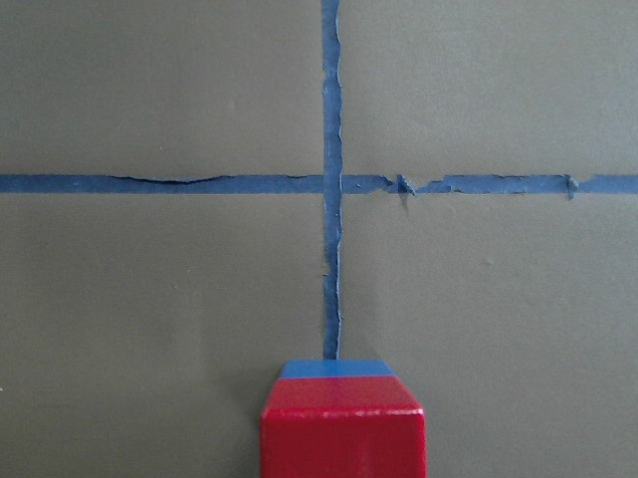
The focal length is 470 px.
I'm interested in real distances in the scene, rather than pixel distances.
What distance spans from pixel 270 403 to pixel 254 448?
3.77 inches

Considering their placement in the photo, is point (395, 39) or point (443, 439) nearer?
point (443, 439)

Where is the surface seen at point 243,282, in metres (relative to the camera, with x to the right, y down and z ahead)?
(-0.039, 0.022, 0.239)

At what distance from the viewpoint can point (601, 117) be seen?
0.815ft

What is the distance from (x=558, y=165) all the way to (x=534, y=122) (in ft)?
0.086

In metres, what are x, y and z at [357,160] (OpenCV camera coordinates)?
(0.020, -0.041, 0.245)

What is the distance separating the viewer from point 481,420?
233 mm

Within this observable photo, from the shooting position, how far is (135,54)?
251 millimetres

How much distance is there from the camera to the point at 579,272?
0.788 feet

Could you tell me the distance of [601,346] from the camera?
23.6 cm

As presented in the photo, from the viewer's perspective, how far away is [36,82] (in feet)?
0.818

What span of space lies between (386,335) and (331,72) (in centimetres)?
14.1

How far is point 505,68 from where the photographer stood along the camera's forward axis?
0.823ft

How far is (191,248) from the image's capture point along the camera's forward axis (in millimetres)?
241

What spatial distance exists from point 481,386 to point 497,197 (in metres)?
0.097

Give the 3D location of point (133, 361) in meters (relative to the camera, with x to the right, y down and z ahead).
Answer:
(-0.093, 0.061, 0.235)

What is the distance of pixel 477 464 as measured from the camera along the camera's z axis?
23.0cm

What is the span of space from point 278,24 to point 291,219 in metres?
0.106

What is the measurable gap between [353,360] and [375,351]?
0.012 meters
